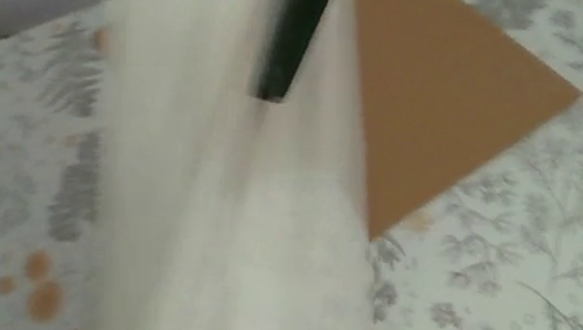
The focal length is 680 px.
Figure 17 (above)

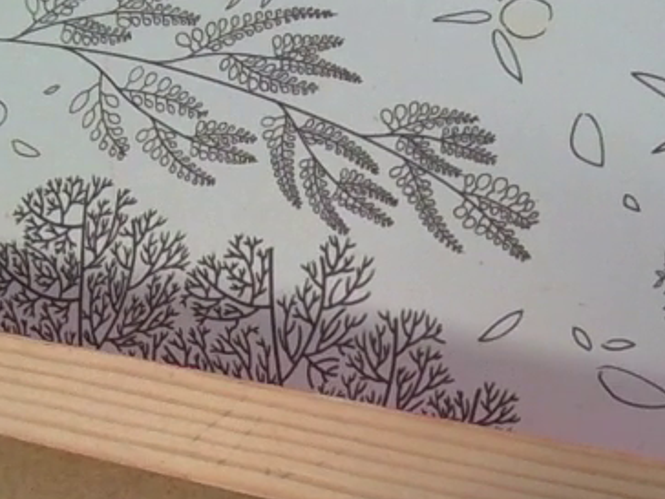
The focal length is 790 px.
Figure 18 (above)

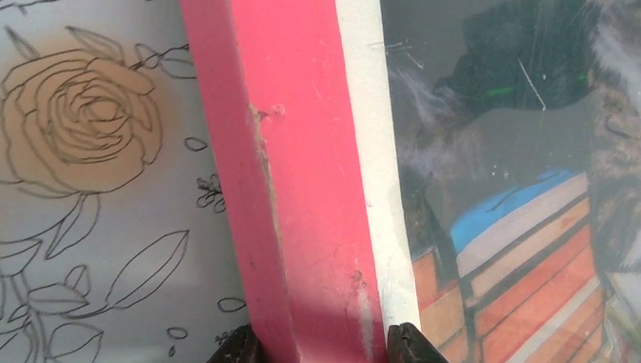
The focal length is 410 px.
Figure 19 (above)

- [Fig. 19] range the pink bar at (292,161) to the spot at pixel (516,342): 0.124 metres
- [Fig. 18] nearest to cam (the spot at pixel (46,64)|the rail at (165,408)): the rail at (165,408)
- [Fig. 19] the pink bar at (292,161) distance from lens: 0.074 metres
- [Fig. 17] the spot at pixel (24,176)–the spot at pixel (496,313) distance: 0.469 metres
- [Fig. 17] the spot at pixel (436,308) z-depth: 0.507 metres
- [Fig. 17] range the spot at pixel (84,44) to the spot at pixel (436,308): 0.489 metres
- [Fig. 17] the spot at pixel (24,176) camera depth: 0.682 metres
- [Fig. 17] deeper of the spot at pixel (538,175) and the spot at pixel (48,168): the spot at pixel (48,168)
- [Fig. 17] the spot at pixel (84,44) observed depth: 0.758 metres
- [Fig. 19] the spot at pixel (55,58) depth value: 0.073 metres
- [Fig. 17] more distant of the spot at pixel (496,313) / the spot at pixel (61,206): the spot at pixel (61,206)
